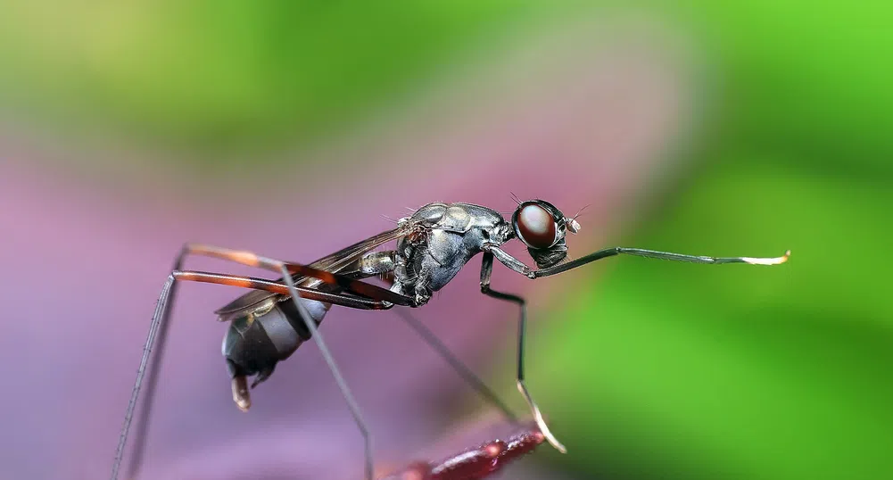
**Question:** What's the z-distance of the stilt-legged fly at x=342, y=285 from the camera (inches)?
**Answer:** 1.1 in

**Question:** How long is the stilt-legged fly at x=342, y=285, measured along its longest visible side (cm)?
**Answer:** 1.5 cm

